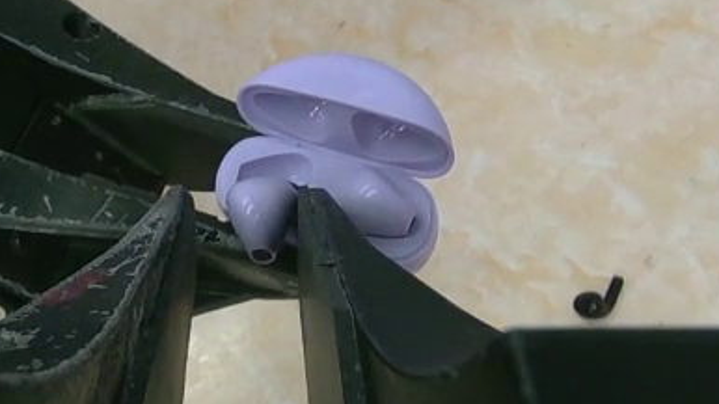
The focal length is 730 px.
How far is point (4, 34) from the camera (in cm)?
17.2
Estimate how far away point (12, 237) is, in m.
0.180
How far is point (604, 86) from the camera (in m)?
0.478
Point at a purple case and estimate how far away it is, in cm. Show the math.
Position in the image: (352, 131)
Edges: (227, 153), (449, 167)
Span in the image = √((449 - 227)² + (167 - 153)²) = 222 px
Real span ≈ 4.7 cm
Depth = focal length × real span / span in the image = 730 × 4.7 / 222 = 15.5 cm
